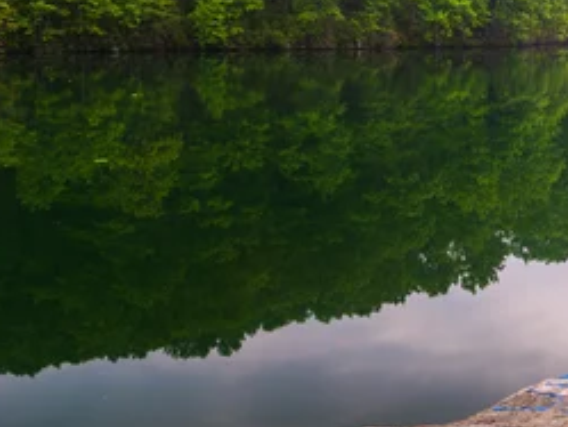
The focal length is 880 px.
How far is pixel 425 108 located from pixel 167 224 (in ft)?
63.8

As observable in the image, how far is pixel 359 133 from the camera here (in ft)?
97.0

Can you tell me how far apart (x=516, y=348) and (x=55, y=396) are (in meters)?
6.33

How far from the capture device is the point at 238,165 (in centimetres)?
2440

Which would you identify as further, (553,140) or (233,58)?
(233,58)

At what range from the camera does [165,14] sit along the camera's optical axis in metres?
55.6

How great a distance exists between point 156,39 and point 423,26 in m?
21.0

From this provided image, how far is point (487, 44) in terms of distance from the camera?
7178cm

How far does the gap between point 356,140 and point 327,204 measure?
328 inches

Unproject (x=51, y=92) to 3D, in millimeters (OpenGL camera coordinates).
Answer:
(-9625, 5078, -37787)

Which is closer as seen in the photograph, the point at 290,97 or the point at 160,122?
the point at 160,122

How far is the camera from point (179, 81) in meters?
43.0

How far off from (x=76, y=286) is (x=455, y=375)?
6680 mm

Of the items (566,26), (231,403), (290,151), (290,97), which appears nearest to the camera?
(231,403)

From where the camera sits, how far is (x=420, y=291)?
49.8ft

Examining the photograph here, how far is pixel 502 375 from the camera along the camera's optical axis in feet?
38.1

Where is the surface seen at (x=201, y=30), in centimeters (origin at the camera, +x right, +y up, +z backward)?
(-514, 1166, -5646)

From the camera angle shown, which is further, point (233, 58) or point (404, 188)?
point (233, 58)

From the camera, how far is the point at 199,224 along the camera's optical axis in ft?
61.1

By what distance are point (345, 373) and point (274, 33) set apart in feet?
164

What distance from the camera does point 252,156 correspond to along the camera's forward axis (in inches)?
1005

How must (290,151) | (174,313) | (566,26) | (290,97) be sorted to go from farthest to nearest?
(566,26), (290,97), (290,151), (174,313)

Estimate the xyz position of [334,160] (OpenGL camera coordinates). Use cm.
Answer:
(147, 152, -2520)
